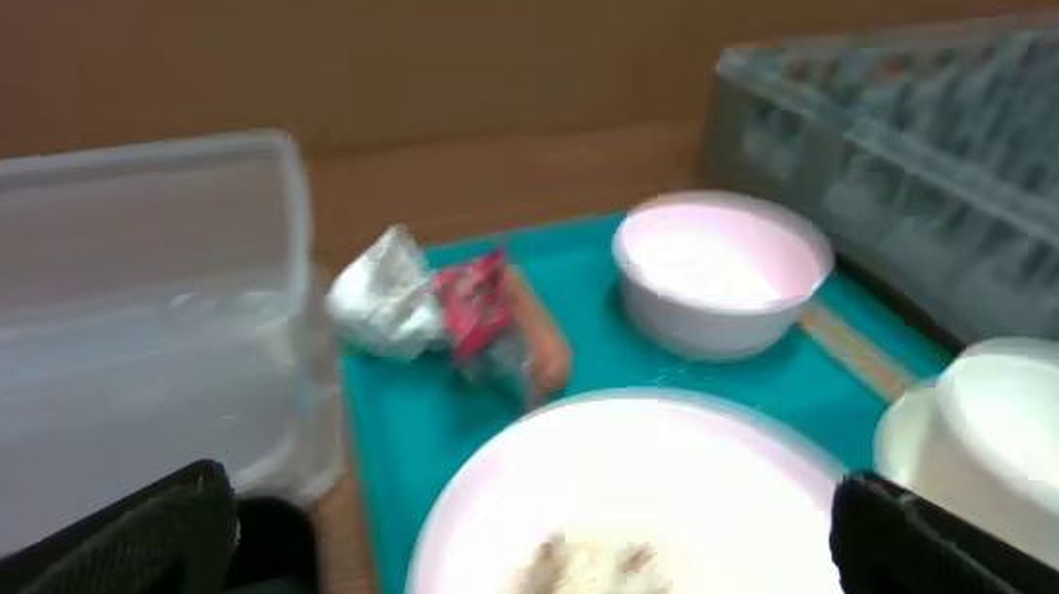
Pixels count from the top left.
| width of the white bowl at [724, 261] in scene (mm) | 119 |
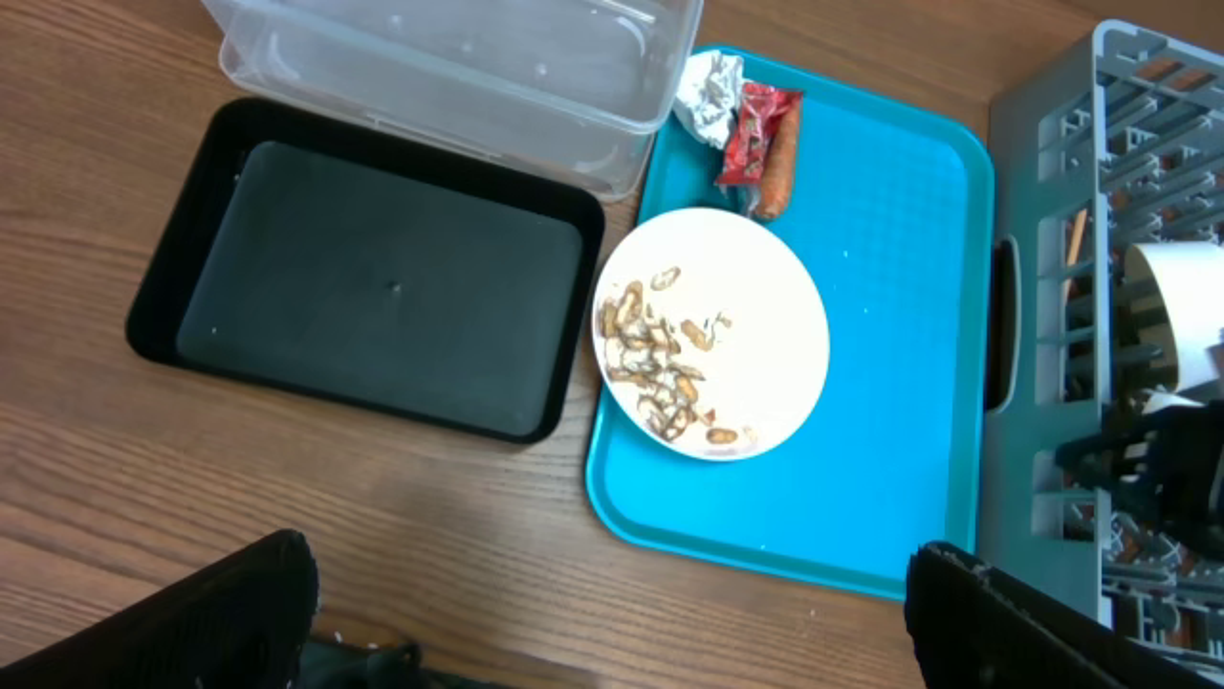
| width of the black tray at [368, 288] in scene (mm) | 188 |
